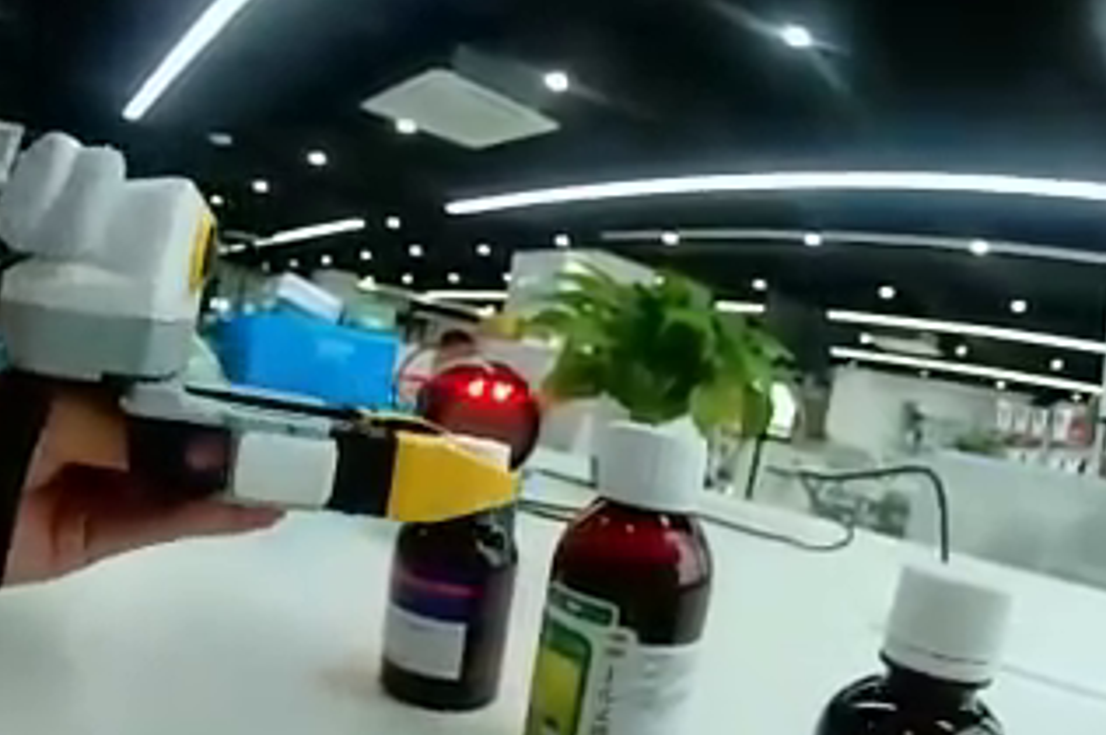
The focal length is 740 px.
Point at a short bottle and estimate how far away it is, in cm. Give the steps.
Pixel: (453, 568)
Edge pixels: (391, 598), (509, 614)
Size in pixels = sqrt((509 - 391)**2 + (614 - 598)**2) = 119 px
Actual size ~ 4.4 cm
Depth = focal length * actual size / size in pixels = 740 * 4.4 / 119 = 27.4 cm
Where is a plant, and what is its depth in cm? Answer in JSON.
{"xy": [649, 348], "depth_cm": 92.5}
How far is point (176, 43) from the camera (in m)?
3.254
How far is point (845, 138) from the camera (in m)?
3.673
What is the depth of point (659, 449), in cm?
20.3
